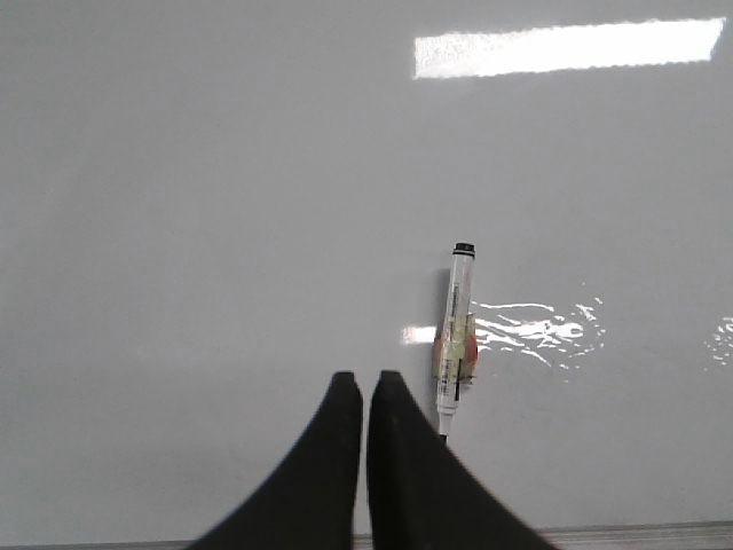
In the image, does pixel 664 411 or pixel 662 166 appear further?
pixel 662 166

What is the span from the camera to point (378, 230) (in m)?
0.421

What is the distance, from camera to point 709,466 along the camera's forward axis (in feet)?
1.282

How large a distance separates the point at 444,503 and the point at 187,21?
0.466 meters

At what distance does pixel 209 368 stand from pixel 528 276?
0.239 metres

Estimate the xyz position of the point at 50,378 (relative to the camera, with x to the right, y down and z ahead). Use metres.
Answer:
(-0.221, 0.089, 0.399)

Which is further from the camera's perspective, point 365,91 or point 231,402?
point 365,91

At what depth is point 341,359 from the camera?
0.402 meters

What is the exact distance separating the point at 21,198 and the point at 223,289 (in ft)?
0.550

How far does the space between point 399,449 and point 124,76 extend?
1.455 ft

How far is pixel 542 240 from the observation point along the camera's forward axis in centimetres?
41.9

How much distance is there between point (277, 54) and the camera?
1.476ft

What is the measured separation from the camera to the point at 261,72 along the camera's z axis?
447 mm

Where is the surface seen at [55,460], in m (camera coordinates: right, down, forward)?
(-0.212, 0.142, 0.388)

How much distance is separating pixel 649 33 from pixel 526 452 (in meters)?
0.336

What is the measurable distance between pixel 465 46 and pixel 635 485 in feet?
1.128

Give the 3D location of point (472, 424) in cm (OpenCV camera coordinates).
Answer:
(7.3, 12.0, 39.5)

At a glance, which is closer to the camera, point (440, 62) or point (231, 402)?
point (231, 402)

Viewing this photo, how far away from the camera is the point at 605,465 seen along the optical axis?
39.0 cm

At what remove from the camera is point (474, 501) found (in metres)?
0.072

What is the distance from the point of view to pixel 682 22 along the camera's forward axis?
17.81 inches
